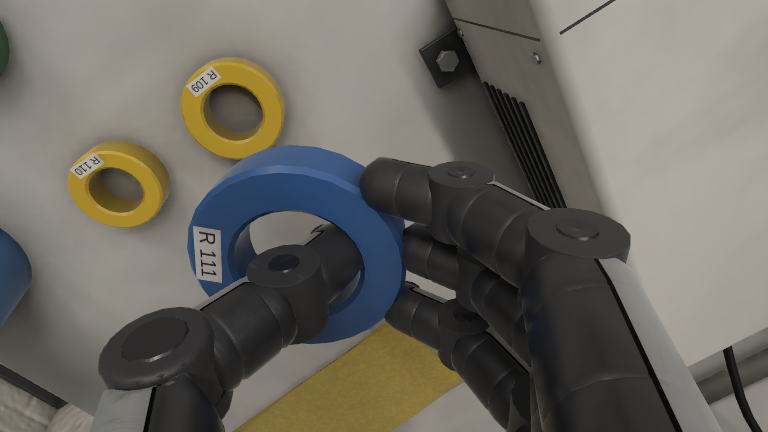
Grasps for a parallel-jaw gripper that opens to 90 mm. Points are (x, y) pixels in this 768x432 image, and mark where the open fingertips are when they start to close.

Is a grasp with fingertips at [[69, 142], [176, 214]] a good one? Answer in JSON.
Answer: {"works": true}

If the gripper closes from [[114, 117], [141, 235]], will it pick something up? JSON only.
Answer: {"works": true}

